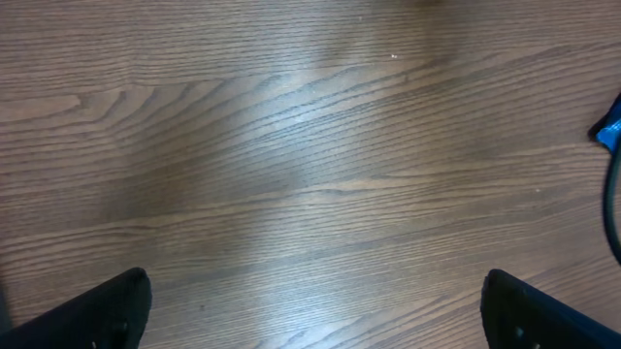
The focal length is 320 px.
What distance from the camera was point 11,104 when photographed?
0.908ft

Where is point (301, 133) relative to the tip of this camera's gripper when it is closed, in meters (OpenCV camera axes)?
(-0.010, -0.078, 0.234)

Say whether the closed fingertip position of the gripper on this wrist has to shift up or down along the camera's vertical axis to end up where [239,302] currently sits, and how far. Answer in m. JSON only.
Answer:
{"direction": "down", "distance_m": 0.104}

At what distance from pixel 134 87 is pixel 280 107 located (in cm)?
13.9

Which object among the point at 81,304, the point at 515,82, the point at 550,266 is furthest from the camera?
the point at 550,266

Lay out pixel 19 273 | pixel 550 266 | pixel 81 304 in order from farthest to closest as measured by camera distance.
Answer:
1. pixel 550 266
2. pixel 19 273
3. pixel 81 304

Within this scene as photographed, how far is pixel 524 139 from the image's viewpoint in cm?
38.2

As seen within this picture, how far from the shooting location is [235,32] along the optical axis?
0.305 m

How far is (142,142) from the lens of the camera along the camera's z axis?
11.85 inches

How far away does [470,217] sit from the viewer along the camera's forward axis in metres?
0.382

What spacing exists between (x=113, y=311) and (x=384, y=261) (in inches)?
12.79

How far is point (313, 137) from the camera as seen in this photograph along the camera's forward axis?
1.091 feet

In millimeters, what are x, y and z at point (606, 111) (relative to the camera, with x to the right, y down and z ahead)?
(378, -83, 400)

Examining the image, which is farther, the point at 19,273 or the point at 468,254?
the point at 468,254

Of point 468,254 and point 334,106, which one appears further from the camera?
point 468,254

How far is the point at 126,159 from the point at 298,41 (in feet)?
0.670

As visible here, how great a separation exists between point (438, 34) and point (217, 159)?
0.896 feet

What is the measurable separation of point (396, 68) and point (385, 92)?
0.029 m

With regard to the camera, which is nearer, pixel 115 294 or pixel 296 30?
pixel 115 294

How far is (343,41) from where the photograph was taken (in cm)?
32.6

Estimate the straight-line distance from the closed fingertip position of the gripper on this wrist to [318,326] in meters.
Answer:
0.301

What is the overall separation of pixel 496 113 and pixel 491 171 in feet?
0.224

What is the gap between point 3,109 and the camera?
0.276 m

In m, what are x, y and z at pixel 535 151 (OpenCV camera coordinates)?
(0.277, -0.030, 0.387)

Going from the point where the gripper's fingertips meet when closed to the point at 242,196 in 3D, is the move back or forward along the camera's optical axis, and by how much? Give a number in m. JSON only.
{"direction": "forward", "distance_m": 0.231}

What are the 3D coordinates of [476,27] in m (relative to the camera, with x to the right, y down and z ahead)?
(0.186, -0.167, 0.352)

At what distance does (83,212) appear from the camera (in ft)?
0.981
